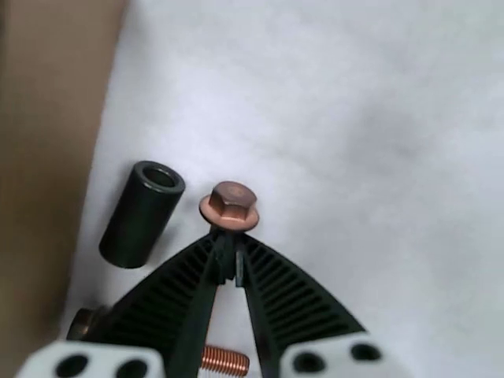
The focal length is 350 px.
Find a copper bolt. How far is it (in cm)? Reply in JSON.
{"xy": [230, 206], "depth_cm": 11.4}
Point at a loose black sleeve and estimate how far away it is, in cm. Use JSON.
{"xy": [142, 215], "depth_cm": 11.2}
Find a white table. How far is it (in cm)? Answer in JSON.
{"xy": [354, 118], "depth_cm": 11.2}
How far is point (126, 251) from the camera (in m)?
0.12
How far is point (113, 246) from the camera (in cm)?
11.7
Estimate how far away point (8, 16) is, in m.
0.07
